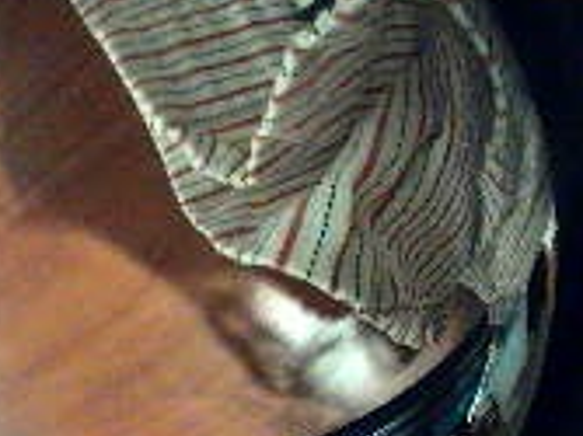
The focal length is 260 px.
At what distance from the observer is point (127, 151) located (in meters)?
0.053

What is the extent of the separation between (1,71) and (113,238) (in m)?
0.059

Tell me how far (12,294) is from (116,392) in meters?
0.049

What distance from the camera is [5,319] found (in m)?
0.042

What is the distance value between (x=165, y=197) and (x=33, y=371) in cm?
7.8

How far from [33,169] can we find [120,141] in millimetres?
25

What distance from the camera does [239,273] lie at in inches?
2.69

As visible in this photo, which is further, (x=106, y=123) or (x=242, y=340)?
(x=242, y=340)

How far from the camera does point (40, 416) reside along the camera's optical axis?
2.04 inches

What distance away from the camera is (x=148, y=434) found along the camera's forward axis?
7.0cm

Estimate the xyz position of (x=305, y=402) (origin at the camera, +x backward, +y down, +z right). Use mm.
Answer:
(-87, 60, 13)

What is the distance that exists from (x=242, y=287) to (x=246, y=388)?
3.6cm

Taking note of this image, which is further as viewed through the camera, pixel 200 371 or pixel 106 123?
pixel 200 371

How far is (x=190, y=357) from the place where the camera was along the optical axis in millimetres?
68

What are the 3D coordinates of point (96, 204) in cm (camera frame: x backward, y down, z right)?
(-5.1, -0.4, -4.4)

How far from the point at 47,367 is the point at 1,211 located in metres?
0.058

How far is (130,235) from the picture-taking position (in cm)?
5.6

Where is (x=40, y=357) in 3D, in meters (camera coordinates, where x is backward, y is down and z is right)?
(-0.049, 0.048, -0.072)

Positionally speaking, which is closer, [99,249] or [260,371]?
[99,249]

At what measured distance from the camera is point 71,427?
0.058 meters

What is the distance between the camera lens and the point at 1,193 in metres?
0.039
